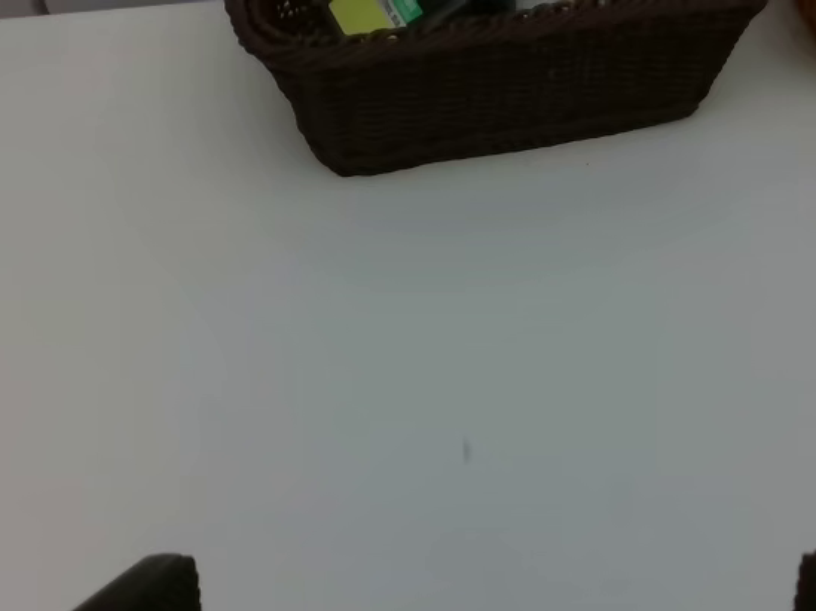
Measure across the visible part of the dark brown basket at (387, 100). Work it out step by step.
Actual size ≈ 24.8 cm
Opposite edges: (280, 87), (709, 87)
Size in pixels = 709 - 280 = 429 px
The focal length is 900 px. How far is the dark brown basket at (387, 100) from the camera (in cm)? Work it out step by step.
Depth = focal length · actual size / size in pixels = 900 · 24.8 / 429 = 52.0 cm
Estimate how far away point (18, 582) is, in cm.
38.2
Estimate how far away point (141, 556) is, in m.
0.389
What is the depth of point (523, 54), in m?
0.470
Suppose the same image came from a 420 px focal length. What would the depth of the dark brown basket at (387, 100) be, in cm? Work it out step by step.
Depth = focal length · actual size / size in pixels = 420 · 24.8 / 429 = 24.3 cm
